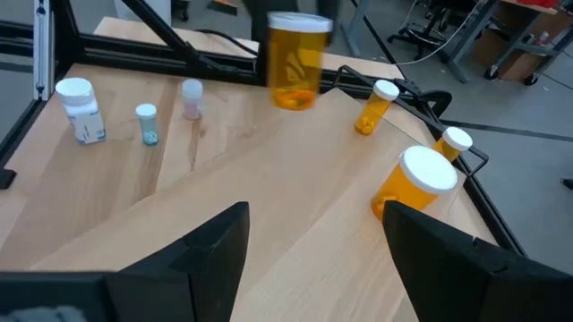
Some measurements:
Suppose the frame were flipped horizontally; would the white cap at pixel 428,169 then be leftward of the white-capped bottle at pixel 74,88? yes
Which side of the white cap at pixel 428,169 needs a block so the white-capped bottle at pixel 74,88 can't slide sideways into it, right or left, from the camera's view? left
Someone says the white-capped bottle at pixel 74,88 is farther from the camera than the white cap at pixel 428,169. Are they right? yes
Suppose a leash fixed at the camera lets a toy go as far as the white-capped bottle at pixel 74,88 at most. Could the toy get to the white cap at pixel 428,169? yes
